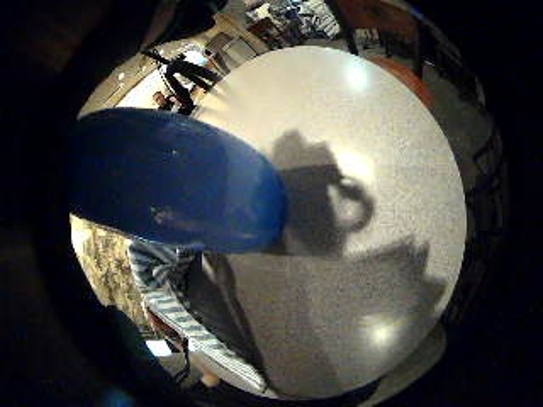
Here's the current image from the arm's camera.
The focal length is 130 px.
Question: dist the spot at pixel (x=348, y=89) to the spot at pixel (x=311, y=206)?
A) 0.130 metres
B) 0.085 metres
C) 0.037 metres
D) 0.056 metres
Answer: B)

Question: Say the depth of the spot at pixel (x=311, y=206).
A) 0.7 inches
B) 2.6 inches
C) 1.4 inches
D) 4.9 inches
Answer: B)

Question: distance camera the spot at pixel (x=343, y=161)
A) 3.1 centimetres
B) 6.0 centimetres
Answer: B)

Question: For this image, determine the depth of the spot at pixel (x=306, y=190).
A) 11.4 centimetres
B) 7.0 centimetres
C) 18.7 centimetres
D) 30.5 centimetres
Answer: B)

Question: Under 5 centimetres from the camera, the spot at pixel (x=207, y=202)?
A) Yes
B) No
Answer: A)

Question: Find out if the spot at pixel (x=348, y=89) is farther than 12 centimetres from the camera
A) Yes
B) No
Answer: B)

